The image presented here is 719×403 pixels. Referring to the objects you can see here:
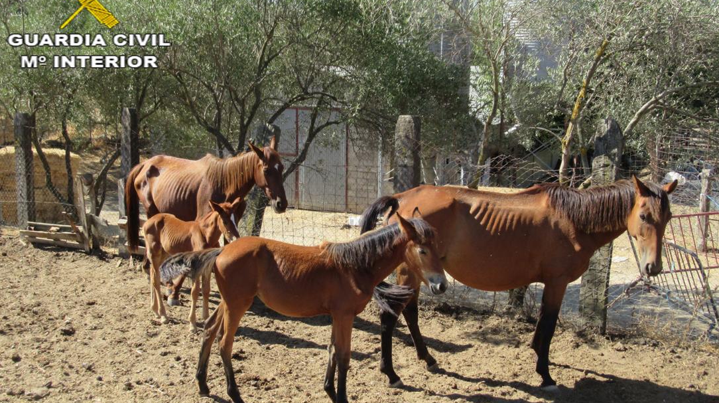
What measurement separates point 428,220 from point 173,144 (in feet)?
29.9

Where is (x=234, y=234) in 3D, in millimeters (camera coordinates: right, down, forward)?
(-1367, 356, 5975)

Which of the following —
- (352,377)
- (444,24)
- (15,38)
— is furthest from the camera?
(15,38)

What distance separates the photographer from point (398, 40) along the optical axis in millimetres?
8890

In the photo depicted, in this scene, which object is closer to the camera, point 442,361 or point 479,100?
point 442,361

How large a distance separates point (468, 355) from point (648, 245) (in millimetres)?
2143

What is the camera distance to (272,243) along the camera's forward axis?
4.53 metres

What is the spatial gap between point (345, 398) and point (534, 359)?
2382mm

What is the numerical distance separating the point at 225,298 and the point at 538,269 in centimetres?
289

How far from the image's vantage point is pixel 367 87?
8.85 m

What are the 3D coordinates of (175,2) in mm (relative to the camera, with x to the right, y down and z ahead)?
(-2744, -2954, 8219)

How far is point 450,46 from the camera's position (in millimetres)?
9272

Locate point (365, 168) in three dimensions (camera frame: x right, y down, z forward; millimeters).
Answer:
(167, -857, 14497)

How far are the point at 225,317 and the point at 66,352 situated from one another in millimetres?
2192

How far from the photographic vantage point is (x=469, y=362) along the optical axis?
18.4 feet

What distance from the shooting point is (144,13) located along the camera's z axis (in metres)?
8.82

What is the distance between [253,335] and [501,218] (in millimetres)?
3072

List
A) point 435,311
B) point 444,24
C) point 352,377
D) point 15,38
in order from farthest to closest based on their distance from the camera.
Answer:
point 15,38 > point 444,24 > point 435,311 > point 352,377

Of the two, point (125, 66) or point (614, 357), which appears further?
point (125, 66)

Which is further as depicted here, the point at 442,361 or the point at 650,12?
the point at 650,12

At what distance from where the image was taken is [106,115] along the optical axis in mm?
11040

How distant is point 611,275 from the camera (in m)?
9.79

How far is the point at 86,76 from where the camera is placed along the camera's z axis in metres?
9.97
